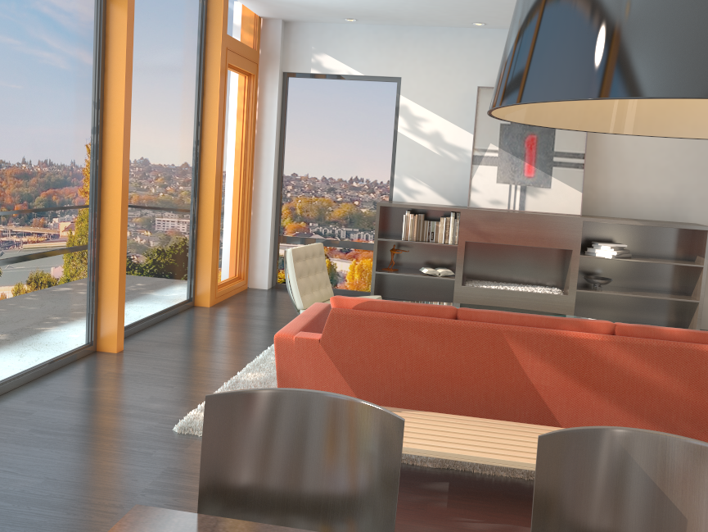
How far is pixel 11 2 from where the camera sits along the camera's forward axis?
422 centimetres

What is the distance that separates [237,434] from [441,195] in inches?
268

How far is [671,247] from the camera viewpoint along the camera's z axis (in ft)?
25.7

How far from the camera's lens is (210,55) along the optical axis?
23.3 ft

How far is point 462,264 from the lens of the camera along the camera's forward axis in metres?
7.72

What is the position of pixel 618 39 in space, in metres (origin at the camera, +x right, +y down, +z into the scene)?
(0.25, -0.21, 0.68)

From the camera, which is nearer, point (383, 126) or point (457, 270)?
point (457, 270)

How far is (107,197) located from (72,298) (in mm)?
786

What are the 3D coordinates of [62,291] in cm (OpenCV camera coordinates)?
(-204, 18, 506)

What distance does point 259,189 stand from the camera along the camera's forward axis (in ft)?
28.1

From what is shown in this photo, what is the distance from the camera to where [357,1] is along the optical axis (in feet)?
23.3

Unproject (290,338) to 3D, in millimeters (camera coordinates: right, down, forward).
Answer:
(-328, 374, 3781)

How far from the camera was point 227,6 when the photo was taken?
282 inches

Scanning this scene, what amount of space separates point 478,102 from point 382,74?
1155mm

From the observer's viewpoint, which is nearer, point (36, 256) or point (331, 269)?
point (36, 256)

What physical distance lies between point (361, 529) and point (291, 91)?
7.37 m

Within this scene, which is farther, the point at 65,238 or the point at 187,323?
the point at 187,323

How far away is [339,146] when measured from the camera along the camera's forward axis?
8.54m

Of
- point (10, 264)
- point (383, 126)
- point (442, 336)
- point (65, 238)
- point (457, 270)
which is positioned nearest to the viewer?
point (442, 336)

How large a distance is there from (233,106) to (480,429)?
18.0 feet

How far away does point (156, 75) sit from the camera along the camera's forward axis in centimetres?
618

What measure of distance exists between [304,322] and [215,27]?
4.13 meters

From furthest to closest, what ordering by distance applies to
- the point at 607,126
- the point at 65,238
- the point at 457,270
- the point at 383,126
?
the point at 383,126
the point at 457,270
the point at 65,238
the point at 607,126
